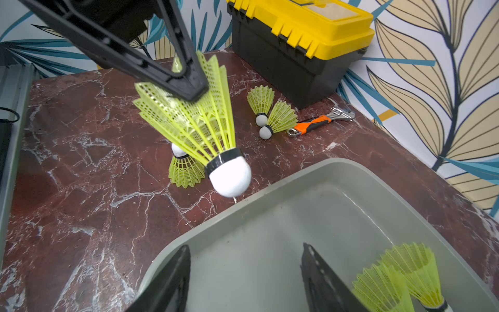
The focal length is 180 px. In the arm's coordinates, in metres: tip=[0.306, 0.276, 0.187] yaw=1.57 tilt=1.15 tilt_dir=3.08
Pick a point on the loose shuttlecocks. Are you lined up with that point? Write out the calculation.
Loose shuttlecocks: pixel (263, 113)
Going straight down, the gripper lands at: (227, 284)
Gap right in the picture ≈ 0.056 m
Gap up in the picture ≈ 0.288 m
Picture right, in the arm's axes = (cos(yaw), sin(yaw)) = (cos(1.57), sin(1.57)) = (0.001, 1.000)
Picture up, in the arm's axes = (-sin(yaw), cos(yaw)) = (-1.000, 0.001)
Move = gap right × picture right + gap up × picture up = 0.056 × (0.001, 1.000) + 0.288 × (-1.000, 0.001) = (-0.288, 0.056) m
New position = tip + move = (0.306, 0.276) + (-0.288, 0.056) = (0.018, 0.332) m
Length of the move = √((-0.288)² + 0.056²) = 0.293 m
Lined up (within 0.02 m)? 0.293 ≥ 0.02, so no
